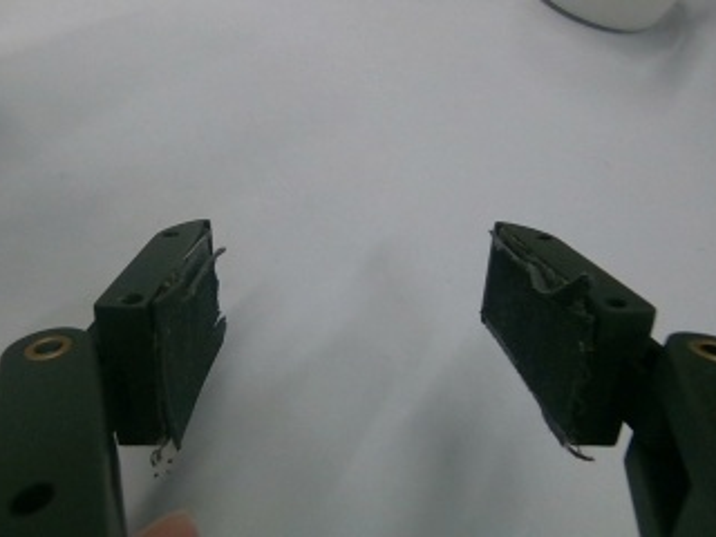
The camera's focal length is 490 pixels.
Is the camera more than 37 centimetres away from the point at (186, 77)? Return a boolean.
False
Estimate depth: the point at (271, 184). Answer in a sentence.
From the lens, the point at (271, 184) is about 14.7 centimetres away.
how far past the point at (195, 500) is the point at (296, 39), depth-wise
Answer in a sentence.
The distance from the camera to the point at (296, 39) exceeds that to the point at (195, 500) by 9.9 centimetres.
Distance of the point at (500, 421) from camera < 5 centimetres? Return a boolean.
False
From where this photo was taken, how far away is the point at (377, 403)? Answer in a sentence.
From the viewpoint of this photo, the point at (377, 403) is 11.6 centimetres away.
